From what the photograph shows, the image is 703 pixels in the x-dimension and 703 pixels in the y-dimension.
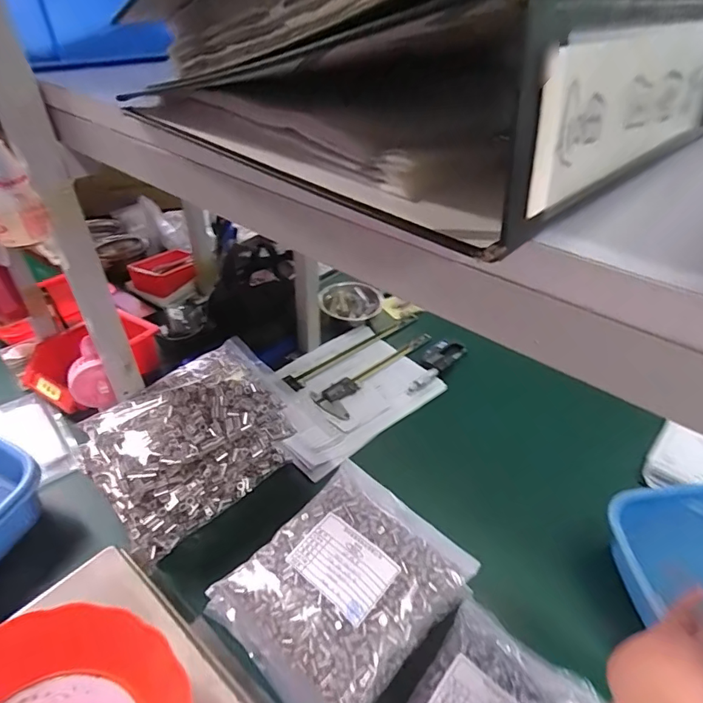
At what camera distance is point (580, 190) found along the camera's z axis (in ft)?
0.561

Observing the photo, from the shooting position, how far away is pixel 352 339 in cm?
89.5

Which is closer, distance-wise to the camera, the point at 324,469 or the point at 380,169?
the point at 380,169

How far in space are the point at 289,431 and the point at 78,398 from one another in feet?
1.005

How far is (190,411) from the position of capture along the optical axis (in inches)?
21.87

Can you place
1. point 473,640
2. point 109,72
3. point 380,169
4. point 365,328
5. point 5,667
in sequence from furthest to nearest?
point 365,328 → point 109,72 → point 473,640 → point 5,667 → point 380,169

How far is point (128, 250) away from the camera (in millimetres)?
1122

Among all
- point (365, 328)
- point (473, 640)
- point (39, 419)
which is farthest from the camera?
point (365, 328)

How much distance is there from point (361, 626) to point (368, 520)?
0.105 metres

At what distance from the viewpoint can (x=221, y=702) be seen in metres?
0.352

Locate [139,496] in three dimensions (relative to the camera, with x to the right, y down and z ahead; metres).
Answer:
(-0.233, 0.160, 0.503)

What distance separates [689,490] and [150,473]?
65.1cm

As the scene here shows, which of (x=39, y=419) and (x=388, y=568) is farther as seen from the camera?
(x=39, y=419)

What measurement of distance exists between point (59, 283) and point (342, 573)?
0.931 metres

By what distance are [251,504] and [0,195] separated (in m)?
0.446

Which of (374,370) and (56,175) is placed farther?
(374,370)

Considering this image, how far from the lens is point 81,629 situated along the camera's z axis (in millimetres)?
346

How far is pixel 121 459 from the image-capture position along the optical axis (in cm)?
51.7

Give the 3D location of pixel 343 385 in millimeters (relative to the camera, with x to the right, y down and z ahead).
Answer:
(-14, 58, 785)

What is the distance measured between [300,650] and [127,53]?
621 millimetres

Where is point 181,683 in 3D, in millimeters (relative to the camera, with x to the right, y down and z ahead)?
(-124, 242, 333)

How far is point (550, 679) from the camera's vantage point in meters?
0.434

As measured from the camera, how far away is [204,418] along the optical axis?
55.0 cm
